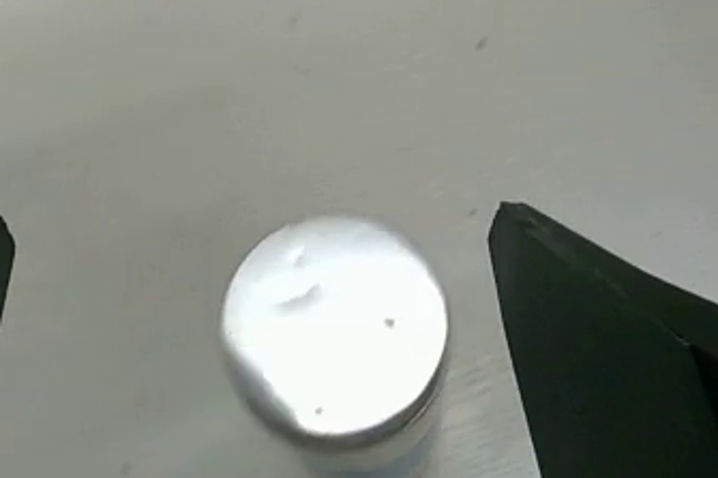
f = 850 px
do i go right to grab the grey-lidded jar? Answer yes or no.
yes
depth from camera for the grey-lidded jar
around 211 millimeters
